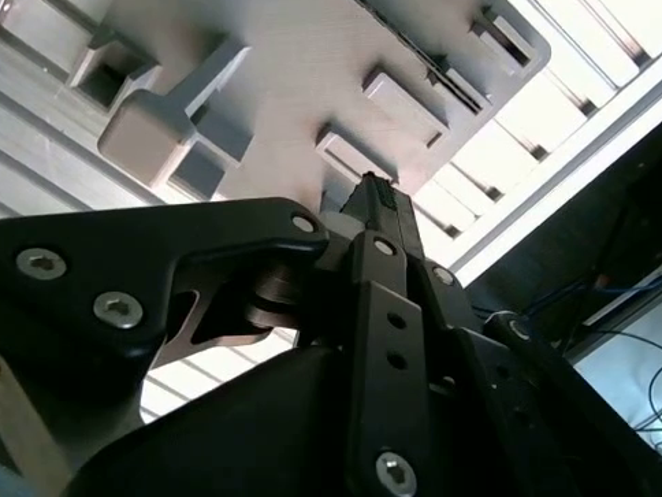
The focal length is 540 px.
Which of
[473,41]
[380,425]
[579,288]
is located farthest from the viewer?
[579,288]

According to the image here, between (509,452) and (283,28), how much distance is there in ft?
0.952

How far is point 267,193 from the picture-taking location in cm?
37.3

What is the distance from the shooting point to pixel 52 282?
0.076m

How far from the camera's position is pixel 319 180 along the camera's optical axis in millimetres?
365

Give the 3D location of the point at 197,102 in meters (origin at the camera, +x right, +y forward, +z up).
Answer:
(-0.060, 0.245, 0.066)

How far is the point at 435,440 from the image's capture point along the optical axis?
0.077 metres

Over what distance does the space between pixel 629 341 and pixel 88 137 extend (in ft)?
4.449

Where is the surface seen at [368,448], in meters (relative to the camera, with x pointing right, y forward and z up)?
(0.005, 0.069, -0.025)

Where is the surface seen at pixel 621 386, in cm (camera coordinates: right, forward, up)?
(77.1, 141.3, -36.6)

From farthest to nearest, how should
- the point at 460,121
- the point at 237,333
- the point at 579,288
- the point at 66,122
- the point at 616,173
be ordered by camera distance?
the point at 579,288 > the point at 616,173 > the point at 66,122 > the point at 460,121 > the point at 237,333

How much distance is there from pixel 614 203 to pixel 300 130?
44.98 inches

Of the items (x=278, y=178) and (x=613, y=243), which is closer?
(x=278, y=178)

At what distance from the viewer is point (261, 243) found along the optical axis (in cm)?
10.5

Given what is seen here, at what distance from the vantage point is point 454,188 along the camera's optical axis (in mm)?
370

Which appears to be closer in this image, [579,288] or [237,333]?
[237,333]

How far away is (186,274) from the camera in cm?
9.4

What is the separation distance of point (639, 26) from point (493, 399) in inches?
12.27

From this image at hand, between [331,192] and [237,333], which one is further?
[331,192]

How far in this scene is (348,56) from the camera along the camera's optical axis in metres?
0.320

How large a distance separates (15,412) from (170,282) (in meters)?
0.027

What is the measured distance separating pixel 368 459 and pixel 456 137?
11.85 inches

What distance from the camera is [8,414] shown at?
3.02 inches
